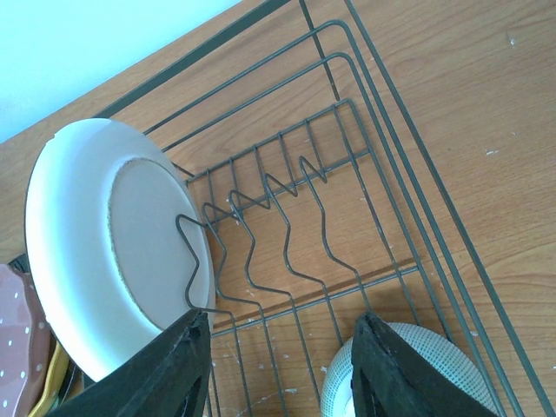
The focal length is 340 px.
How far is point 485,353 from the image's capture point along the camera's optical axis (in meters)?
0.23

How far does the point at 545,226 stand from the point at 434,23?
0.20 m

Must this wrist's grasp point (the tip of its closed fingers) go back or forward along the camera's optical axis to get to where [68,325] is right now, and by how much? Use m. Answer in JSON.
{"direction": "forward", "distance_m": 0.066}

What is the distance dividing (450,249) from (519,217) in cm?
5.2

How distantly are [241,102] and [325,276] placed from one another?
21.8 centimetres

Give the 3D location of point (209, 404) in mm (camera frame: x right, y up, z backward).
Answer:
(-62, -180, -308)

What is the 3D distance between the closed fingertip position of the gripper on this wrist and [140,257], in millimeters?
152

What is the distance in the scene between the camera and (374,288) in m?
0.28

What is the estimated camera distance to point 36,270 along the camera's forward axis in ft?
0.52

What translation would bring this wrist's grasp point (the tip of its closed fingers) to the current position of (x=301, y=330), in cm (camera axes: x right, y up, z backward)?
(1.9, -7.4, -19.6)

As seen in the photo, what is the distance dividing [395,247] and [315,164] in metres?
0.11

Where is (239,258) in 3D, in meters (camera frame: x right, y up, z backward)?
(-0.038, -0.051, -0.336)

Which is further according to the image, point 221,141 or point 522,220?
point 221,141

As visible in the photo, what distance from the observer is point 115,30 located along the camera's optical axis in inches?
17.59

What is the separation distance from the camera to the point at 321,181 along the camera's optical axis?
1.052 ft

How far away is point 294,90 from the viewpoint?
0.36 meters

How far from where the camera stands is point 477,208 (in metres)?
0.26

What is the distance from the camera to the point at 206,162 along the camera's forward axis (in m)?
0.39

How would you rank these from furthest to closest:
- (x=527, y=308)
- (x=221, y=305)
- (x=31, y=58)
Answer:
(x=31, y=58) > (x=221, y=305) > (x=527, y=308)

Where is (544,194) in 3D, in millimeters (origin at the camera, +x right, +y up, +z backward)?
(192, 9, -242)

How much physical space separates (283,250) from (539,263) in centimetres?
19.6

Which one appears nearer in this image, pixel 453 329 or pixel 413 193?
pixel 453 329

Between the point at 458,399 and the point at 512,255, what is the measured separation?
235 millimetres

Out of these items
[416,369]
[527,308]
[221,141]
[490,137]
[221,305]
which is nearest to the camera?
[416,369]

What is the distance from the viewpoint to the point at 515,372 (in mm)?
224

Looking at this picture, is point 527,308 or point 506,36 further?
point 506,36

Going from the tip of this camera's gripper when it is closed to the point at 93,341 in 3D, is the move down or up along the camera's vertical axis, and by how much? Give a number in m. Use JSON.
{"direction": "down", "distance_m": 0.035}
